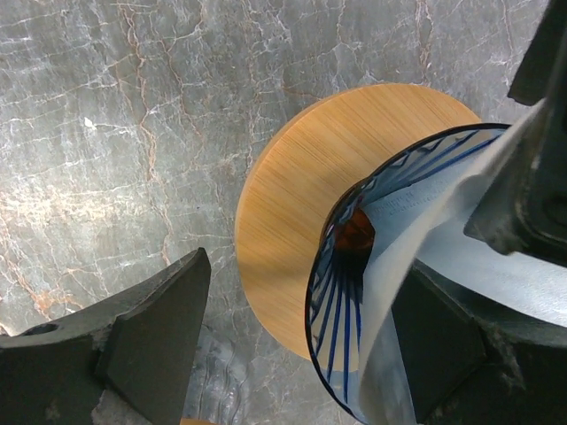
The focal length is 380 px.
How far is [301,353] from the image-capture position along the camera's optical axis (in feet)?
0.522

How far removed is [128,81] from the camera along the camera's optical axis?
0.666 feet

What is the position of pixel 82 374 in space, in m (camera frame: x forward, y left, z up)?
(0.066, 0.034, -0.027)

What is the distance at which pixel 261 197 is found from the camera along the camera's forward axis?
0.451ft

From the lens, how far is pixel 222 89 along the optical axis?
0.213m

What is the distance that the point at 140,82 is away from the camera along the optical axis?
20.4 cm

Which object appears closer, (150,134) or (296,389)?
(150,134)

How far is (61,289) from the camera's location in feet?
0.738

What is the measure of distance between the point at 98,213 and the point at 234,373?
12.0cm

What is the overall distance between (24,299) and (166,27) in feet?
0.557

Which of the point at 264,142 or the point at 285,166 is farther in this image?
the point at 264,142

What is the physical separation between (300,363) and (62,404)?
0.761ft

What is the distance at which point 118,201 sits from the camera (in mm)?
218

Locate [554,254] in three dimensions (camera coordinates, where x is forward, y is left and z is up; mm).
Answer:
(50, -37, -6)

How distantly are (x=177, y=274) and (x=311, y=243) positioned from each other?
0.051 metres

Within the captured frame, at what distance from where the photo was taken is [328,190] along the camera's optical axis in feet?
0.461

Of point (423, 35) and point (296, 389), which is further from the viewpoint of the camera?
point (296, 389)

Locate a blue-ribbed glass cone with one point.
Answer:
(344, 310)
